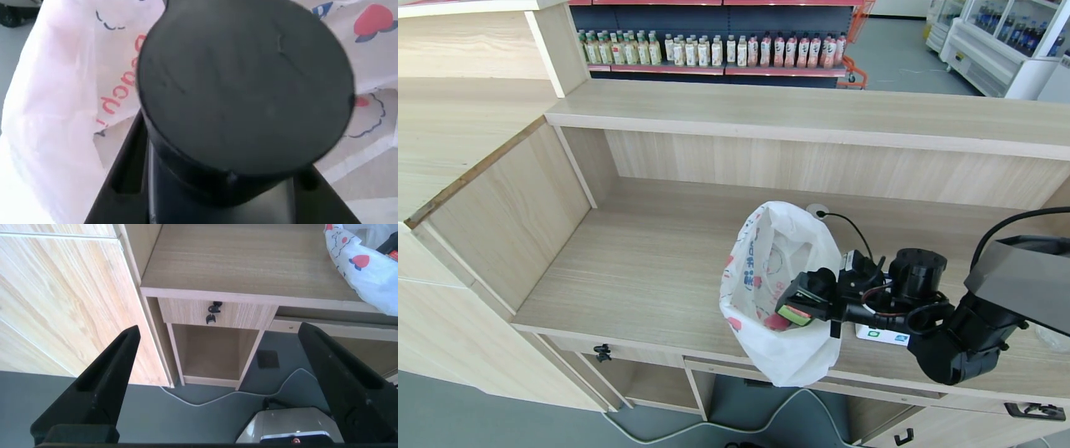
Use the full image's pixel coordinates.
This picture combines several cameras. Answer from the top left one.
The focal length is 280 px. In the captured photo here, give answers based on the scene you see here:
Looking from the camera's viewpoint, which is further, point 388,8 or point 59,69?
point 388,8

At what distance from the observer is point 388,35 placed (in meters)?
0.219

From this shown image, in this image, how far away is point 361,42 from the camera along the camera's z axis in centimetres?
22.3

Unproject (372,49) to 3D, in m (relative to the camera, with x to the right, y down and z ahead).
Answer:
(0.134, -0.049, 0.225)

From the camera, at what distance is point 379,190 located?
0.606 ft

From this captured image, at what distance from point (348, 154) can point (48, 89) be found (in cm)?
20.1

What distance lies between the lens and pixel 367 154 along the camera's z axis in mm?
203

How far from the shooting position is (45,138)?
13.1cm

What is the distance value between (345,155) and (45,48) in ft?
0.675

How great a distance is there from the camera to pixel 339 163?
0.652ft

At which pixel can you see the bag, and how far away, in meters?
(61, 141), 0.138 meters

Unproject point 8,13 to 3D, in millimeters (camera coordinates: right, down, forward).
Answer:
(-993, -513, 1369)

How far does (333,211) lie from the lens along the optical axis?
78mm

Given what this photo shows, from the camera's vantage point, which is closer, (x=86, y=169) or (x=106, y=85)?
(x=86, y=169)

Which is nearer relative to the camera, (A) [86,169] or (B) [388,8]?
(A) [86,169]

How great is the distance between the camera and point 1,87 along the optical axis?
1238mm

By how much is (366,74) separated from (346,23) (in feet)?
0.150

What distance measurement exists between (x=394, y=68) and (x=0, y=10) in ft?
5.642
